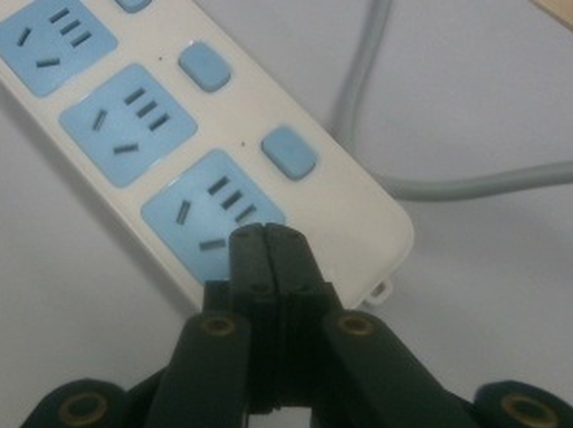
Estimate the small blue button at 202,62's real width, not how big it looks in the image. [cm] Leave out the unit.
1.3
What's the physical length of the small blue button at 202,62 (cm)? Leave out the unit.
1.9
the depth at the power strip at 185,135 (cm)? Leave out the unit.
13.8
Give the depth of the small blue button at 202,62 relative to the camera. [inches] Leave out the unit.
5.7
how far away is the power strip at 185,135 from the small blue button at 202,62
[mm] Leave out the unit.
28
